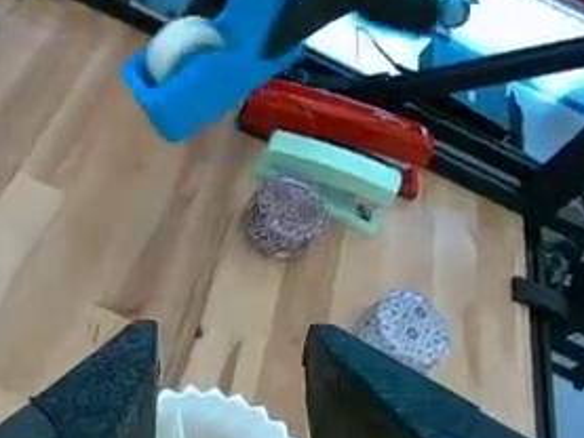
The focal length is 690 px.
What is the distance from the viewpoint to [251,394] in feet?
1.539

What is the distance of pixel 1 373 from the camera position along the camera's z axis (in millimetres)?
394

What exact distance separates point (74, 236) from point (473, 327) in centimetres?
34.3

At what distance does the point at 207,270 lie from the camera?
0.516 metres

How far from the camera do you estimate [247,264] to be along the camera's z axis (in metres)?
0.538

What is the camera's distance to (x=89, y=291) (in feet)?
1.503

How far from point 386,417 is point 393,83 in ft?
2.051

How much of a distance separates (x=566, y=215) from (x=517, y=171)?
0.211 ft

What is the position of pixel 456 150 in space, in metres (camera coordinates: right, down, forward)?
(0.160, -0.068, 0.727)

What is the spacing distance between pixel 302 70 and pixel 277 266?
0.793 feet

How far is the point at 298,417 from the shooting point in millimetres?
475

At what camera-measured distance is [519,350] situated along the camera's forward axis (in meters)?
0.615

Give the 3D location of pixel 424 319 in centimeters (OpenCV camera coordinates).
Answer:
(10.3, 8.1, 57.0)

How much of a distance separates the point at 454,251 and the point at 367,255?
0.326 ft

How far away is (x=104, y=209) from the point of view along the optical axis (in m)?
0.507

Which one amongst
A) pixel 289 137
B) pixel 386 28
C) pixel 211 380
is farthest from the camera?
pixel 289 137

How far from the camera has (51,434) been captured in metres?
0.065

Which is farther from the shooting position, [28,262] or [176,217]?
[176,217]

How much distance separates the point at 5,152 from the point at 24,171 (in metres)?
0.023

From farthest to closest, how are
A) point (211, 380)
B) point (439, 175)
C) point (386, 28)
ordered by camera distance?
point (439, 175) > point (211, 380) > point (386, 28)

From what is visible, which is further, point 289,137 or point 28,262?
point 289,137

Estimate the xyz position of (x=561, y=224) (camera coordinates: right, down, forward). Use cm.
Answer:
(26.6, 0.6, 74.2)

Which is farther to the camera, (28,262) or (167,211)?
(167,211)
